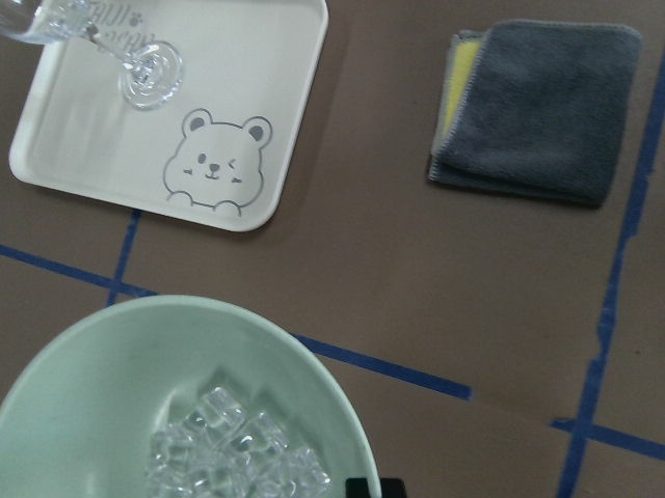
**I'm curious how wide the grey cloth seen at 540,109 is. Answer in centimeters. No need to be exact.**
13 centimeters

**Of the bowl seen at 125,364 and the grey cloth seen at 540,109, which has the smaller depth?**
the bowl

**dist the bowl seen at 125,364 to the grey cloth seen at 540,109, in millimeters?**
305 millimeters

